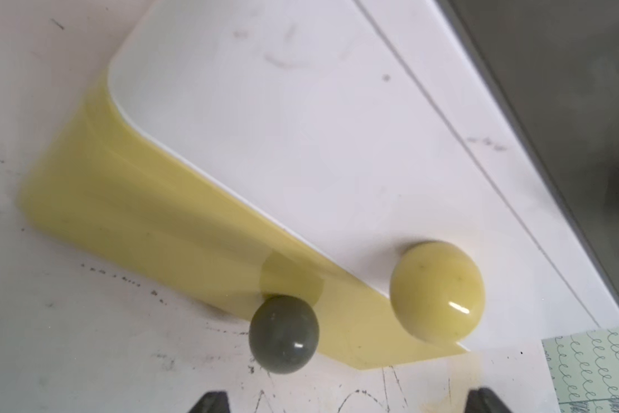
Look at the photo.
> Were the dark grey ball knob @ 285,331 swapped with the round yellow-green ball knob @ 438,287, would the dark grey ball knob @ 285,331 move toward the right side of the frame?
yes
> If a laser pointer's dot moved from the dark grey ball knob @ 285,331 to the round yellow-green ball knob @ 438,287 on a screen displaying this picture, would it travel right or left?
right
